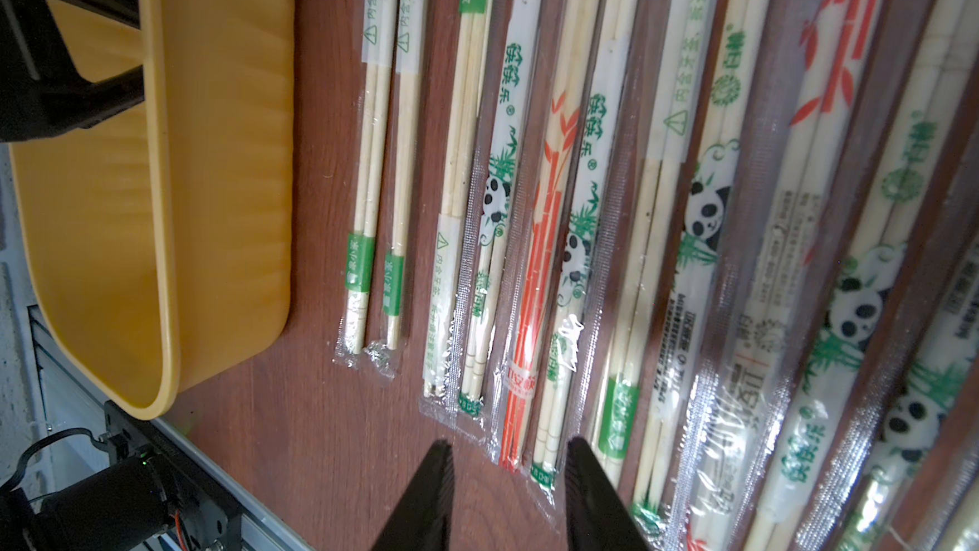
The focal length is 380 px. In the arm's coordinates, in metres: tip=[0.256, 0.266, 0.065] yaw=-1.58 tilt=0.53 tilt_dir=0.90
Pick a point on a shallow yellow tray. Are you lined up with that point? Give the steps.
Shallow yellow tray: pixel (157, 198)
Going straight down, the gripper lands at: (576, 379)
Offset right in the picture ≈ -0.144 m
Offset up in the picture ≈ 0.062 m
Picture right, in the arm's axes = (cos(yaw), sin(yaw)) = (cos(-1.58), sin(-1.58)) = (-0.009, -1.000)
Picture up, in the arm's axes = (-sin(yaw), cos(yaw)) = (1.000, -0.009)
Move = offset right · picture right + offset up · picture up = -0.144 · (-0.009, -1.000) + 0.062 · (1.000, -0.009) = (0.063, 0.143) m
New position = tip + move = (0.256, 0.266) + (0.063, 0.143) = (0.319, 0.409) m
Length of the move = √(0.063² + 0.143²) = 0.156 m
Lined up (within 0.02 m)? 0.156 ≥ 0.02, so no
